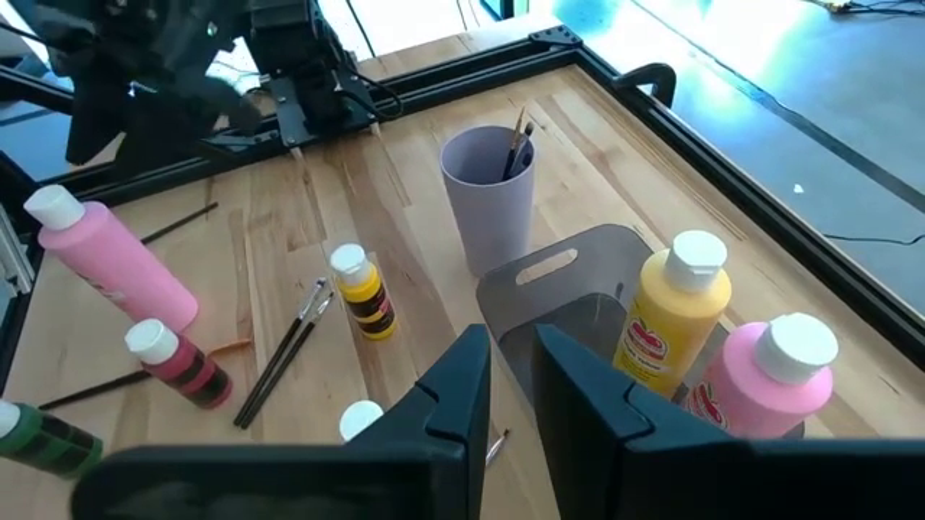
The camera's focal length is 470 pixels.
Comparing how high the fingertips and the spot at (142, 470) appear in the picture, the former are higher.
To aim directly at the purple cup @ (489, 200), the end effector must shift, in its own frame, down.
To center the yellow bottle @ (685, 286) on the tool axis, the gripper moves 10.3cm right and 4.5cm down.
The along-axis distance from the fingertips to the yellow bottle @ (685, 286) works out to 13.2cm.
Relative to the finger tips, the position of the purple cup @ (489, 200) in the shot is higher.
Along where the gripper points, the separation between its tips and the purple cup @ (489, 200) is 25.0cm.
